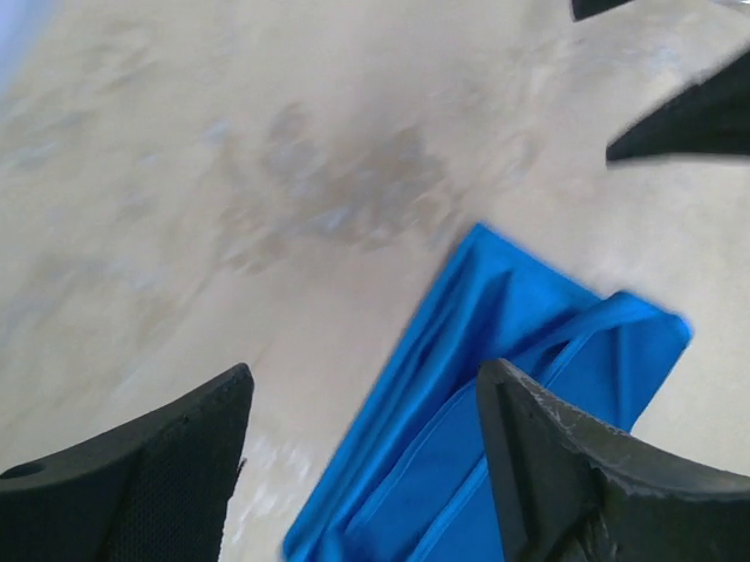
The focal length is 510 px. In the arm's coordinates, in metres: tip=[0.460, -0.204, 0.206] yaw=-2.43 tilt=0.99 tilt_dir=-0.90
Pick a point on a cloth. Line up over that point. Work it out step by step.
Cloth: pixel (400, 506)
Where the gripper would land: (369, 369)
Offset right in the image ≈ 0.021 m
Offset up in the image ≈ -0.088 m
Image right, in the arm's axes = (cos(yaw), sin(yaw)) = (cos(-2.43), sin(-2.43)) = (-0.757, -0.653)
Image up, in the arm's axes = (-sin(yaw), cos(yaw)) = (0.653, -0.757)
Move = offset right × image right + offset up × image up = 0.021 × (-0.757, -0.653) + (-0.088) × (0.653, -0.757) = (-0.073, 0.053) m
New position = tip + move = (0.460, -0.204) + (-0.073, 0.053) = (0.387, -0.151) m
Length of the move = √((-0.073)² + 0.053²) = 0.090 m
Already lined up (within 0.02 m)? 0.090 ≥ 0.02, so no
